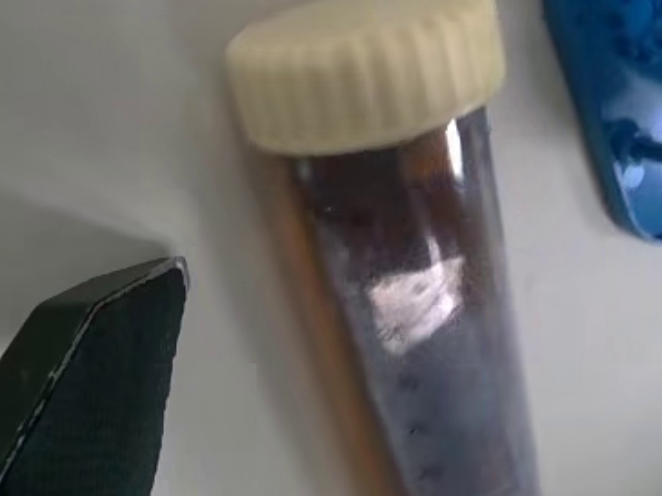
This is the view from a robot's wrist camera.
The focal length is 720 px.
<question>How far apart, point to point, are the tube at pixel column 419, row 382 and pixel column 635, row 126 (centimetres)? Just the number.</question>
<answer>6.5</answer>
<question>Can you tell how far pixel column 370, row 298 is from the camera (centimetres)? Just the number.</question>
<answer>10.3</answer>
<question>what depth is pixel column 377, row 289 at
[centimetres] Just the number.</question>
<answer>10.2</answer>
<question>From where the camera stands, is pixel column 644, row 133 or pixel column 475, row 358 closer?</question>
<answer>pixel column 475, row 358</answer>
